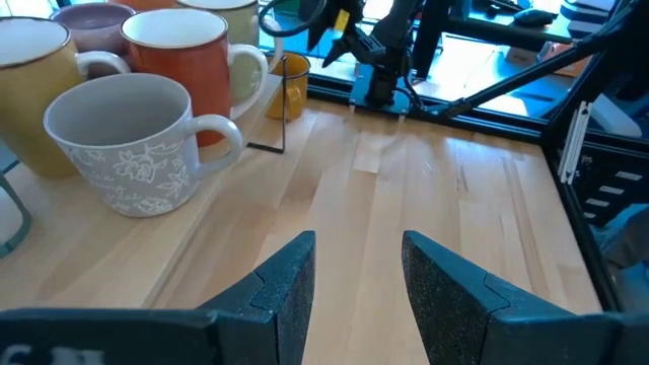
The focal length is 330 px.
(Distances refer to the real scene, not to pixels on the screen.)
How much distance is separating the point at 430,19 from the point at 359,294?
95.9 cm

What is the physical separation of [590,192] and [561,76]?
27.5 cm

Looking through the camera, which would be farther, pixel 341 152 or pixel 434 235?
pixel 341 152

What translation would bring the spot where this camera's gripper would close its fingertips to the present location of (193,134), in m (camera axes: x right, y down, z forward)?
(-0.118, -0.061, 0.153)

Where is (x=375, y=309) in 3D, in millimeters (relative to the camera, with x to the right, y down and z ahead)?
(62, 157, 416)

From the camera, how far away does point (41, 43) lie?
10.22 inches

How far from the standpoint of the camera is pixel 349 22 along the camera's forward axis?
0.495 meters

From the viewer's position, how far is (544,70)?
59.0 cm

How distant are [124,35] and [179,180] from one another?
0.135 meters

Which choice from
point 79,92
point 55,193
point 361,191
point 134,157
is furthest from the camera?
point 361,191

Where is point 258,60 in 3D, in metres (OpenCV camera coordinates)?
(-0.071, -0.129, 0.335)

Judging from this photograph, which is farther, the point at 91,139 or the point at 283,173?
the point at 283,173

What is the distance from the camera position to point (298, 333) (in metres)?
0.077

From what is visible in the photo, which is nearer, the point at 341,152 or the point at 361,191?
the point at 361,191

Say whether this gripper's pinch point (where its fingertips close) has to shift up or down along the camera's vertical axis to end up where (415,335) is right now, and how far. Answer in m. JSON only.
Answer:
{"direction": "down", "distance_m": 0.163}

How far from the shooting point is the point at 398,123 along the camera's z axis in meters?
0.705

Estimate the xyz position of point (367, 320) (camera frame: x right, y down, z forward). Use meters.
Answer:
(0.050, 0.167, 0.406)

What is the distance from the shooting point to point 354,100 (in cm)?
70.4

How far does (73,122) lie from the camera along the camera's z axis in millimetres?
260

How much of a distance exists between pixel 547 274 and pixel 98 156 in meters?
0.564

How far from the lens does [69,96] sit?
0.256m

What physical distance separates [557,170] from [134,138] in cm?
71.7

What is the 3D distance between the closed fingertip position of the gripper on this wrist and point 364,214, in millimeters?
416

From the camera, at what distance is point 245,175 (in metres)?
0.553

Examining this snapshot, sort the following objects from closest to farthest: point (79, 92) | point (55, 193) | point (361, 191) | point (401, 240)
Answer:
point (79, 92)
point (55, 193)
point (401, 240)
point (361, 191)

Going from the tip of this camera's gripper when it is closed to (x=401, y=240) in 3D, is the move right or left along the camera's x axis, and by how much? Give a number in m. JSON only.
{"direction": "right", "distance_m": 0.101}

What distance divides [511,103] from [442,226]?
1.471ft
